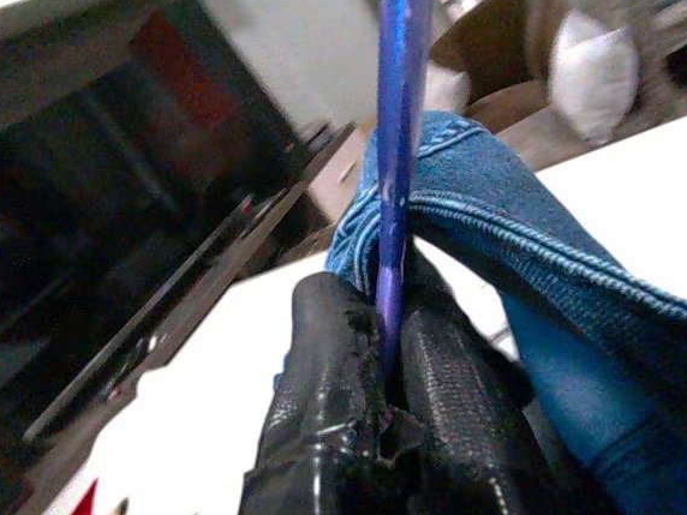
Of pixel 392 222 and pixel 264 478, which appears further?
pixel 392 222

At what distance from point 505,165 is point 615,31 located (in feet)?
3.448

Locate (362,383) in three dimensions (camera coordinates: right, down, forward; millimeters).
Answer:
(2, 16, 61)

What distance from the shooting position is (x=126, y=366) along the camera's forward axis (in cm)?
102.0

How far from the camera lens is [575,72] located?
1028 millimetres

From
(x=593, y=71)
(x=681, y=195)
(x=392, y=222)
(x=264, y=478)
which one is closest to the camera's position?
(x=264, y=478)

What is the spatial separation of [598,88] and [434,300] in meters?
1.102

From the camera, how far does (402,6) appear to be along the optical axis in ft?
0.221

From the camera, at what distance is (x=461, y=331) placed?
73mm

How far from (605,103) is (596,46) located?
0.117 metres

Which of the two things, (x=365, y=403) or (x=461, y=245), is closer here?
(x=365, y=403)

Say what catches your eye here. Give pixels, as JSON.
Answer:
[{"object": "purple hanger", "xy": [399, 136]}]

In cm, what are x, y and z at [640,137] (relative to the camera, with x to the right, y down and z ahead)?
(31.3, -12.7, 50.9)

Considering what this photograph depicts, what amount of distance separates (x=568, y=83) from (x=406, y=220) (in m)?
1.160

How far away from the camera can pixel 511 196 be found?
11.6 cm

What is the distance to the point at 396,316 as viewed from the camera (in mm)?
79

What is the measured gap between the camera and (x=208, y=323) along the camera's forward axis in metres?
0.701

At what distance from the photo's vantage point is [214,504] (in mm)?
364
